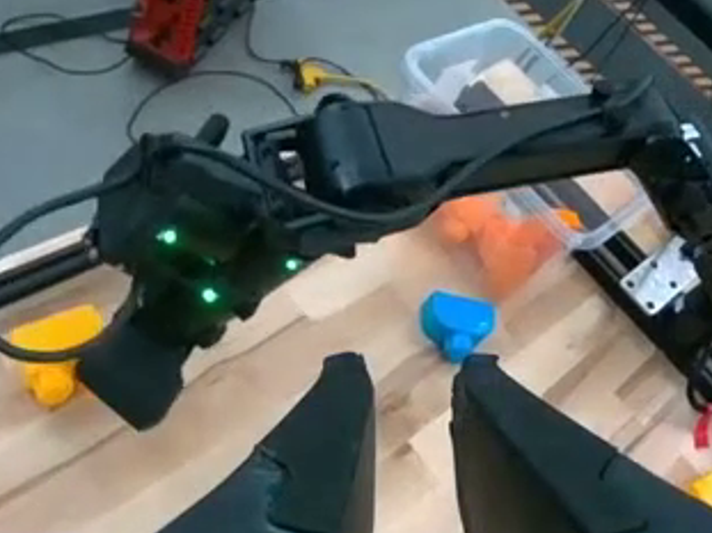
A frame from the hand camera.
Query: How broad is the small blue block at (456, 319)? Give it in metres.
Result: 0.064 m
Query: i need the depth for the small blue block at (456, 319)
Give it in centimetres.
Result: That's 69.3 cm.
